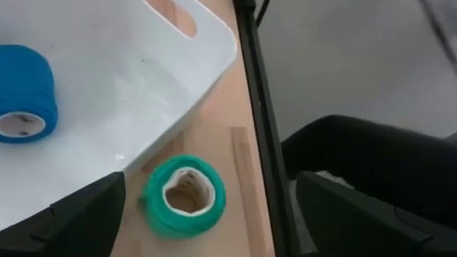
Which way, rightward or leftward in the camera's view, must the blue bandage roll at (x=13, y=94) be slid to knock into the green bandage roll at (x=184, y=194)?
rightward
Tallying items from right to left across the image, does the green bandage roll at (x=184, y=194) get tallied before the blue bandage roll at (x=13, y=94)?
yes
